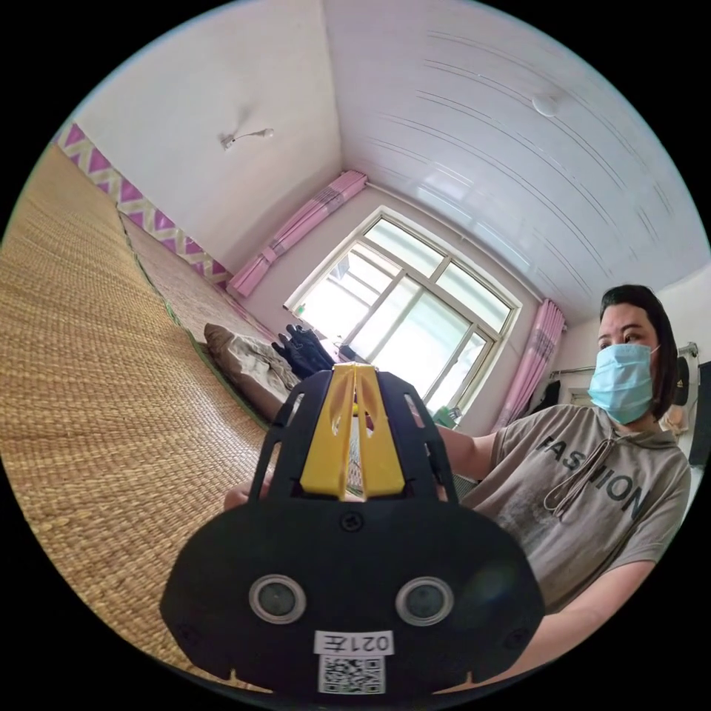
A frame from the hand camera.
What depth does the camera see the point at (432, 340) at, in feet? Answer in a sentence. It's 8.2 feet away.
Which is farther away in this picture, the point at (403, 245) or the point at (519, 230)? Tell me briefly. the point at (403, 245)
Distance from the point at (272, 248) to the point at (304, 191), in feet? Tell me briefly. Roughly 3.2 feet.
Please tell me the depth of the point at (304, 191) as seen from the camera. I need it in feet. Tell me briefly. Around 7.3 feet.
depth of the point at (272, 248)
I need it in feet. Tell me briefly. About 7.2 feet from the camera.
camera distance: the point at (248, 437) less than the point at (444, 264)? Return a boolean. true
